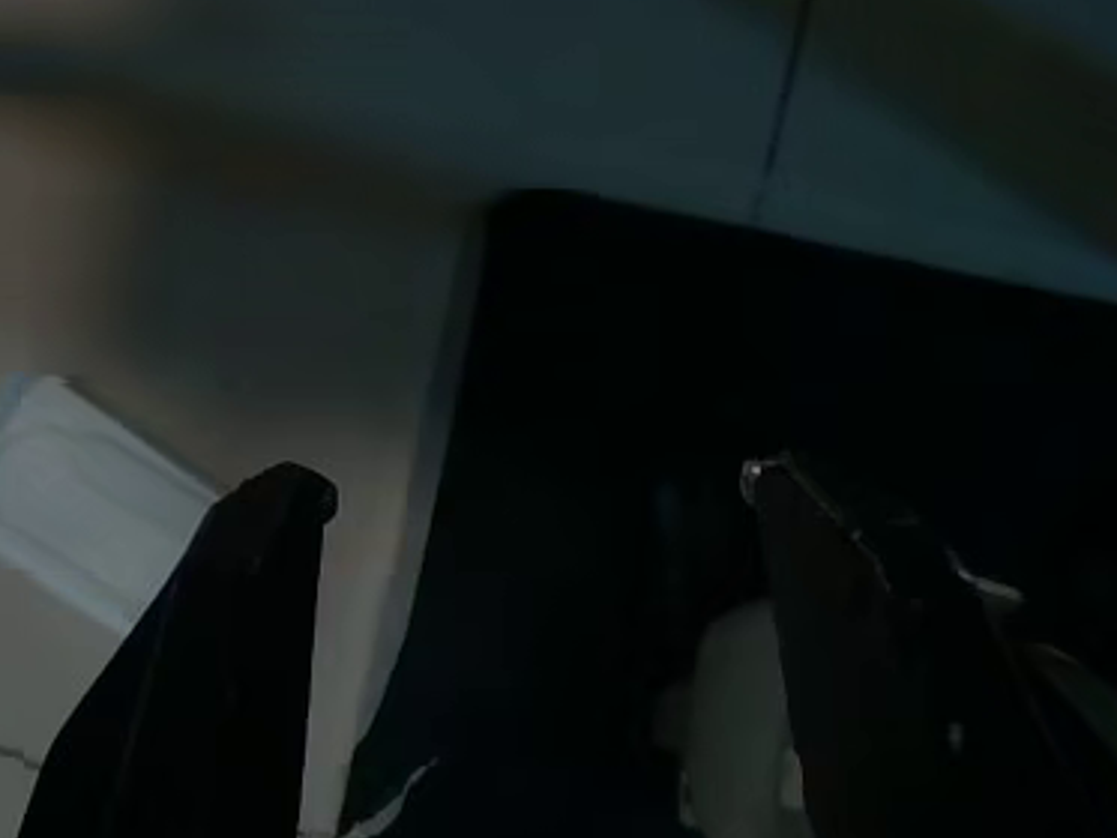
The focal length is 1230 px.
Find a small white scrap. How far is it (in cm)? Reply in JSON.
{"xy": [64, 492], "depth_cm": 68.9}
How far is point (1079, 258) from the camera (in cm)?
65.5
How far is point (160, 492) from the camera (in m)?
0.686
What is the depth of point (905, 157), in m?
0.658
